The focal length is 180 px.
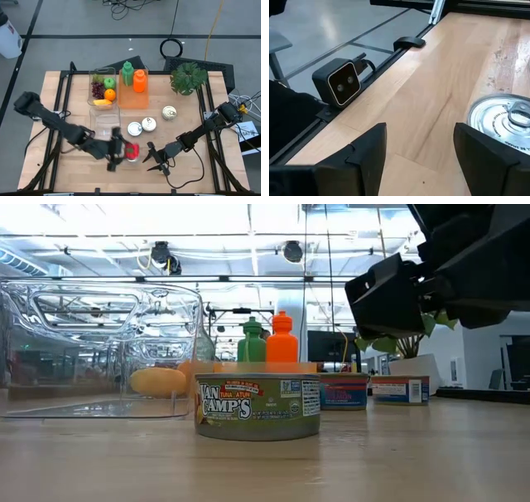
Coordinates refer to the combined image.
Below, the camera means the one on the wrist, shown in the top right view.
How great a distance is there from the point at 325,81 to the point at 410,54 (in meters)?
0.181

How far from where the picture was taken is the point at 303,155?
0.177m

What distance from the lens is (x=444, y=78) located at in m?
0.266

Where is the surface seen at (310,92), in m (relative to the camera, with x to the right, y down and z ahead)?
(-0.769, -0.045, 1.535)

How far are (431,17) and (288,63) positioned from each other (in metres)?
1.970

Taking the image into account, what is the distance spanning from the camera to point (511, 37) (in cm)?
36.2

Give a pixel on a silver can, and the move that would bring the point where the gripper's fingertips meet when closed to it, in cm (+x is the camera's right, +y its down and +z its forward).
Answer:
(524, 128), offset (9.5, 0.7, 3.9)

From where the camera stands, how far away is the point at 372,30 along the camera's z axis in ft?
8.317

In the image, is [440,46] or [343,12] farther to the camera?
[343,12]

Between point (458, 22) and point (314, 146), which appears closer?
point (314, 146)

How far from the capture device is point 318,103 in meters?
0.589

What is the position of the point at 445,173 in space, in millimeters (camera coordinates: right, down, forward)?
(41, 67, 156)

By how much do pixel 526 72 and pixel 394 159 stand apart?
0.800ft

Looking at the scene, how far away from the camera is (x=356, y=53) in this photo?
2.056 m

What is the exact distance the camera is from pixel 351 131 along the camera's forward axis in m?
0.198

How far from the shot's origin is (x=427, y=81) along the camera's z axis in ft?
0.861

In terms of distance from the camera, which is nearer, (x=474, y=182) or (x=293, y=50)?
(x=474, y=182)

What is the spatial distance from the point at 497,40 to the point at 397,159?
323 mm
